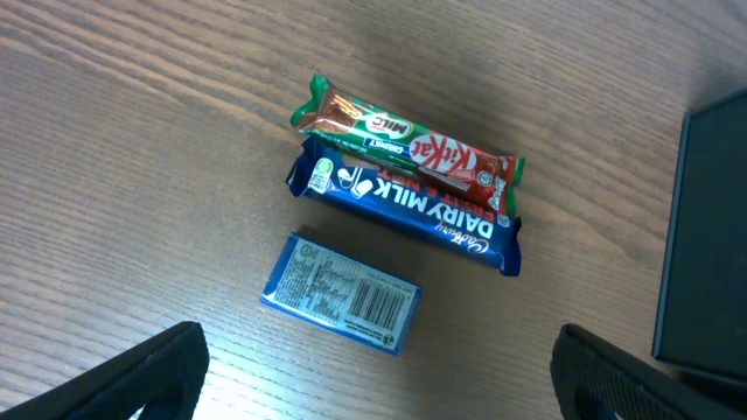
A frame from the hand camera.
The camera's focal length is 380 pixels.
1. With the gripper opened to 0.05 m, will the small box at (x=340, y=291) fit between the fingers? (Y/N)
Y
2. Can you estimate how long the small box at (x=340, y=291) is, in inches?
3.0 in
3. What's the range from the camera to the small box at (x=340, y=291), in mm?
195 mm
